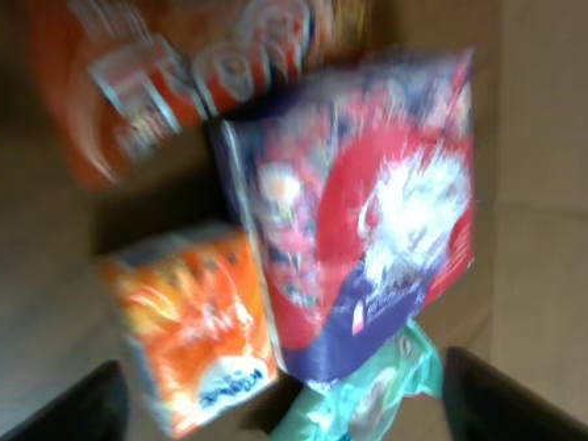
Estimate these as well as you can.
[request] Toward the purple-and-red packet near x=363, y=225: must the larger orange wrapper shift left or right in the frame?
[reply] right
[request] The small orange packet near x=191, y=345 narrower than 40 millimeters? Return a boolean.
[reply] false
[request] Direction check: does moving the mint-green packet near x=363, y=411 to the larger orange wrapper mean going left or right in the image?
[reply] left
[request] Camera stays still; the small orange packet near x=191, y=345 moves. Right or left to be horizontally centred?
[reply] right
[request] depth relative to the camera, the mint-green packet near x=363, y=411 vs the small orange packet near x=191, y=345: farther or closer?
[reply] farther
